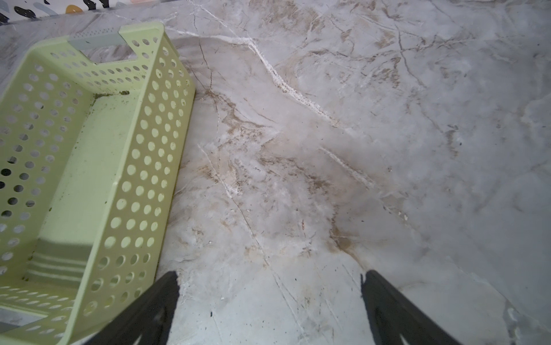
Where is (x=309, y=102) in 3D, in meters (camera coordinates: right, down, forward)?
(0.048, -0.082, 0.245)

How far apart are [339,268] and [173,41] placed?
40.4 cm

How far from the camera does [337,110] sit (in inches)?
9.20

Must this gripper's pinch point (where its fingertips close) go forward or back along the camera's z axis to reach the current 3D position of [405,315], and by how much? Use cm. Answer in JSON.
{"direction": "back", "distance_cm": 2.7}

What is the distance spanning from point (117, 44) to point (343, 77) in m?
0.28

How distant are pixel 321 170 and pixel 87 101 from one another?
37.7 centimetres

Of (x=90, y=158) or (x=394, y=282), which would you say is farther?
(x=90, y=158)

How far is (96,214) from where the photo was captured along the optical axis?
0.25 metres

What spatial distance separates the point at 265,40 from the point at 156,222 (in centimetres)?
27.4

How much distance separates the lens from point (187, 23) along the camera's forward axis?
33.9 centimetres

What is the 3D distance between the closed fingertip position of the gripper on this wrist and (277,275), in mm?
108

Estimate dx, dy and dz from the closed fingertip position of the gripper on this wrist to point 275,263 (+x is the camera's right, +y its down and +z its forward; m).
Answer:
(0.003, 0.036, 0.101)

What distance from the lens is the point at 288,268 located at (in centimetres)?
19.3

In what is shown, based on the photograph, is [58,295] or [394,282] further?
[58,295]

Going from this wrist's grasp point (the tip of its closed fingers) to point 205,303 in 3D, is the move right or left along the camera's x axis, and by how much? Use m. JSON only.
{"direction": "left", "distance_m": 0.069}

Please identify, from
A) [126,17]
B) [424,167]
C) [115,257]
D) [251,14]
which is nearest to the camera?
[115,257]

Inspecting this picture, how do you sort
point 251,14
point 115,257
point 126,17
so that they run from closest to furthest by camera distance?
point 115,257
point 251,14
point 126,17

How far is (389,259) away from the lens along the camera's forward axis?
17.9 centimetres

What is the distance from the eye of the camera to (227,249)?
0.686 feet

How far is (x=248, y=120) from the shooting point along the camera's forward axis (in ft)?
0.83

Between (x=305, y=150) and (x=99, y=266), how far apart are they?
211mm

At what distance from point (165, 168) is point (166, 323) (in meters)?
0.17

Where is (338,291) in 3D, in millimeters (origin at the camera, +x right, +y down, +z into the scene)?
(62, 104, 179)

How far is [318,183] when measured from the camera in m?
0.21

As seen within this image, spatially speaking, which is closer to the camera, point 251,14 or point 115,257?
point 115,257

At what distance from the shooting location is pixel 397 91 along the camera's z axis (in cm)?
22.6

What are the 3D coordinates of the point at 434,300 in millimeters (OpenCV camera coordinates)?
(138, 102, 164)
